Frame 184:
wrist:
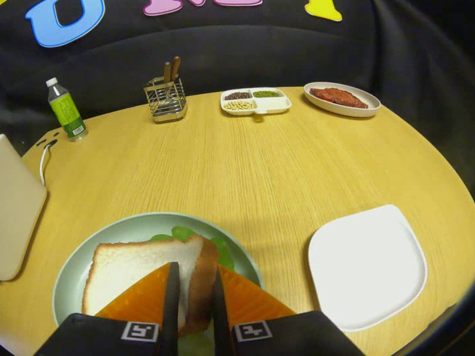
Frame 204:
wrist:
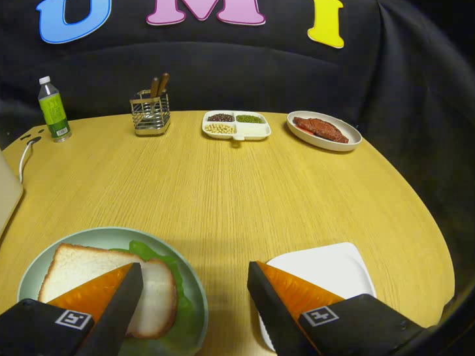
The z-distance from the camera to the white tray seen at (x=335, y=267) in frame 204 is 206 mm.
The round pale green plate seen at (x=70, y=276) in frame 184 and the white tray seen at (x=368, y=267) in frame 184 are 291 mm apart.
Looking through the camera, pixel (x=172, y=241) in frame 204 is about 226 mm away.
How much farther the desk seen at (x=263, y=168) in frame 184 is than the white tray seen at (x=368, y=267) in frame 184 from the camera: 127 mm.
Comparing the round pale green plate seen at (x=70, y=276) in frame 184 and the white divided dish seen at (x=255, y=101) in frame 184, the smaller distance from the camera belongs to the round pale green plate.
